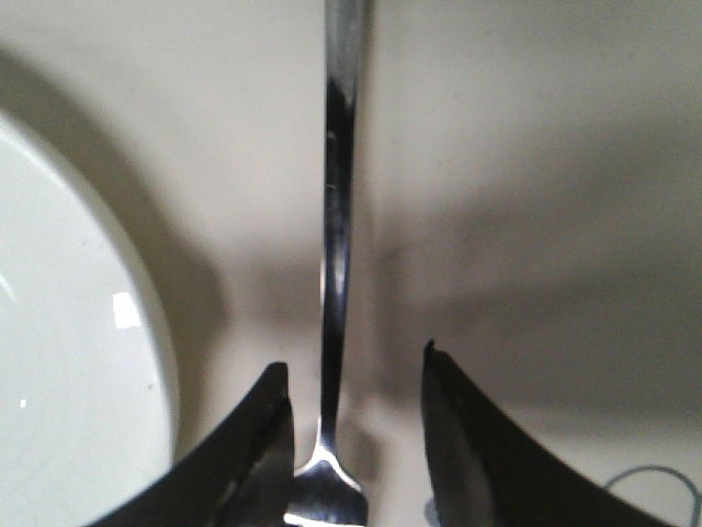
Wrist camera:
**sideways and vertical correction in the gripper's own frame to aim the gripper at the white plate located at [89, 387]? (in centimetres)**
Left by 7.7 centimetres; down by 2.1 centimetres.

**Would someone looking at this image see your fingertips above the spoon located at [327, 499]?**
Yes.

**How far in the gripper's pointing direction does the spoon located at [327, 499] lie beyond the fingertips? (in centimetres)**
Roughly 0.9 centimetres.

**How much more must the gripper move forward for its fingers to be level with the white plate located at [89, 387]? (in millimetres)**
Roughly 34 millimetres.

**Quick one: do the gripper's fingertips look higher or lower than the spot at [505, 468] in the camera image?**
Higher.

